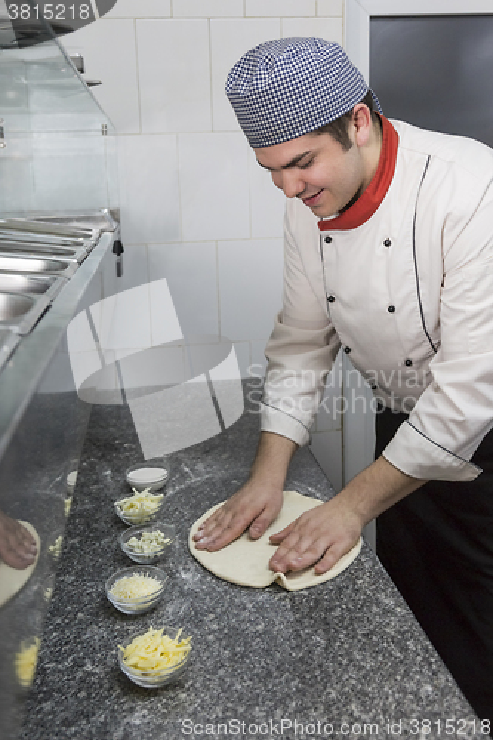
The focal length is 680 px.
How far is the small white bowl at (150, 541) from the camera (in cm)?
113.3
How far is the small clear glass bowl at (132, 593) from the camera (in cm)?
98.3
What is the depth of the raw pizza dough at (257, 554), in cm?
114.1
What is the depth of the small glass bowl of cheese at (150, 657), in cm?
82.6
